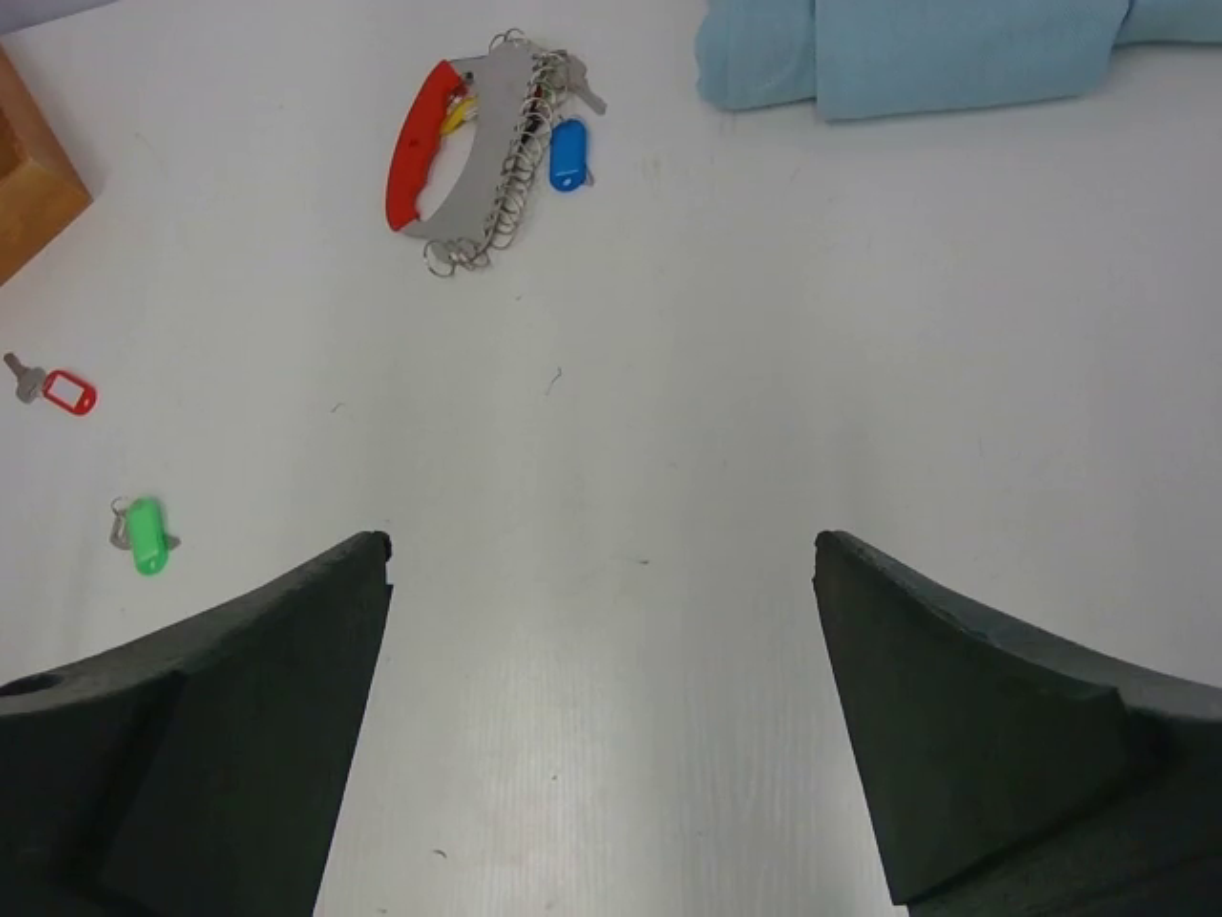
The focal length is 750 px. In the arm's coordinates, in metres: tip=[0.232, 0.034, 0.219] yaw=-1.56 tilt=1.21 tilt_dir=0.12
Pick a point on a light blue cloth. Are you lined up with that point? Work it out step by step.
Light blue cloth: pixel (875, 58)
Spot straight below the gripper: (732, 628)
Error right in the image ~ 0.089 m
Error up in the image ~ 0.270 m
Image right, in the arm's axes = (cos(yaw), sin(yaw)) = (cos(-1.56), sin(-1.56)) = (0.011, -1.000)
Image up, in the arm's axes = (-sin(yaw), cos(yaw)) = (1.000, 0.011)
Move = error right * image right + error up * image up = 0.089 * (0.011, -1.000) + 0.270 * (1.000, 0.011) = (0.271, -0.086) m
New position = tip + move = (0.232, 0.034) + (0.271, -0.086) = (0.503, -0.052) m
Length of the move = sqrt(0.271**2 + (-0.086)**2) = 0.284 m
Lined up (within 0.02 m)? 0.284 >= 0.02, so no
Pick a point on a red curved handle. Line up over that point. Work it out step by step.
Red curved handle: pixel (417, 144)
Spot straight below the gripper: (732, 628)
Error right in the image ~ -0.182 m
Error up in the image ~ 0.304 m
Image right, in the arm's axes = (cos(yaw), sin(yaw)) = (cos(-1.56), sin(-1.56)) = (0.011, -1.000)
Image up, in the arm's axes = (-sin(yaw), cos(yaw)) = (1.000, 0.011)
Move = error right * image right + error up * image up = -0.182 * (0.011, -1.000) + 0.304 * (1.000, 0.011) = (0.302, 0.185) m
New position = tip + move = (0.232, 0.034) + (0.302, 0.185) = (0.534, 0.219) m
Length of the move = sqrt(0.302**2 + 0.185**2) = 0.354 m
Lined up to begin with (within 0.02 m)? 0.354 >= 0.02, so no
